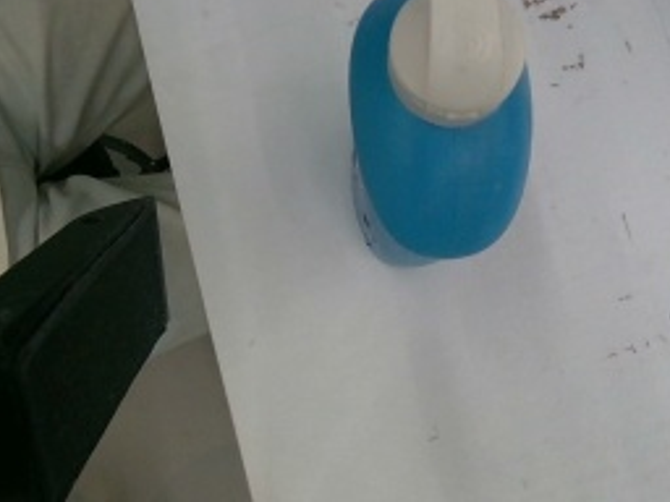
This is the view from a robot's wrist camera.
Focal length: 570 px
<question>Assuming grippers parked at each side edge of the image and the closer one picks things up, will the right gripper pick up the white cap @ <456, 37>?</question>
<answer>yes</answer>
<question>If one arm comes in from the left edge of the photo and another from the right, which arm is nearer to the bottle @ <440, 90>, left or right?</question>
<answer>right</answer>
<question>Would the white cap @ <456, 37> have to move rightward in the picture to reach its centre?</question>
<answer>no</answer>
